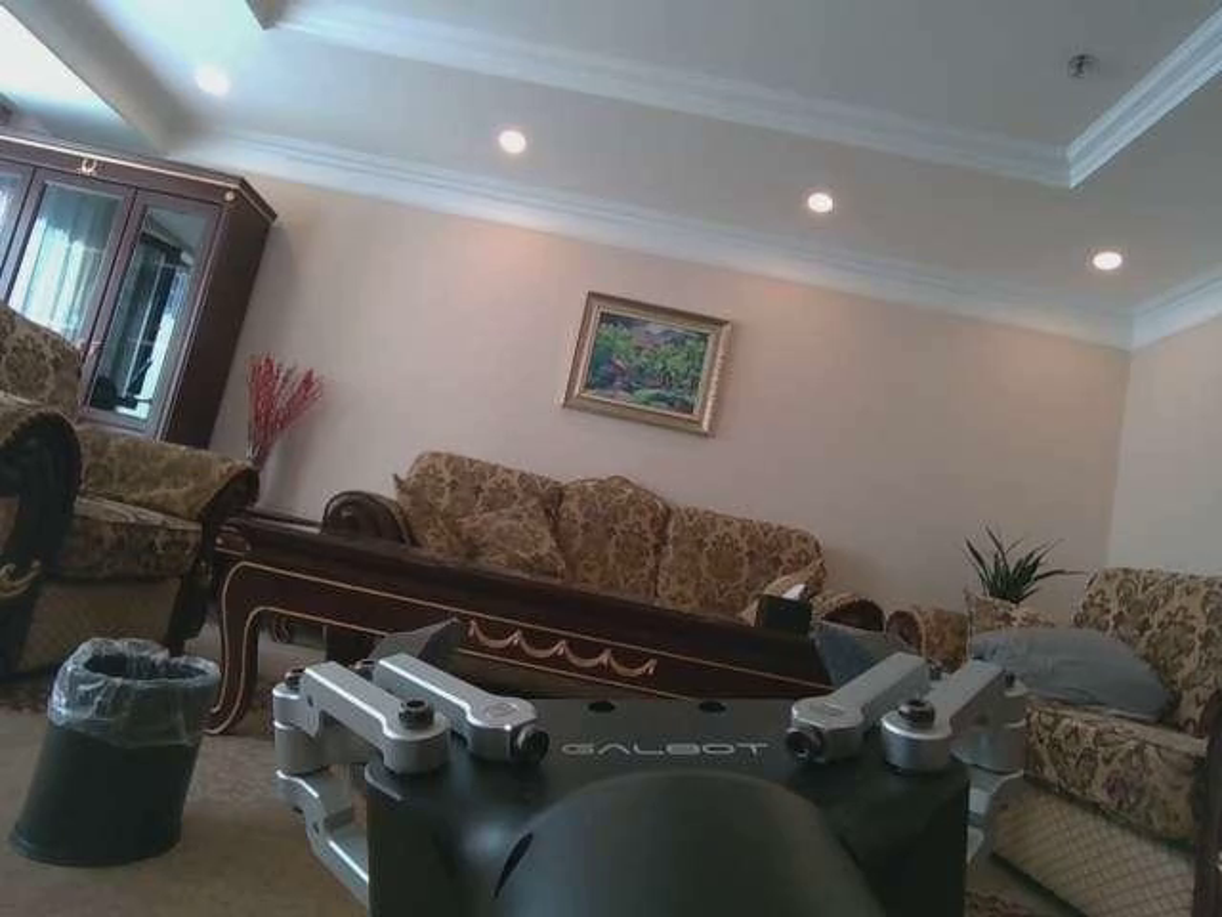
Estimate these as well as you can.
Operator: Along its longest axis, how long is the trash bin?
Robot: I'd say 36 cm.
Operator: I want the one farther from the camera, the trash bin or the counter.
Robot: The counter is farther.
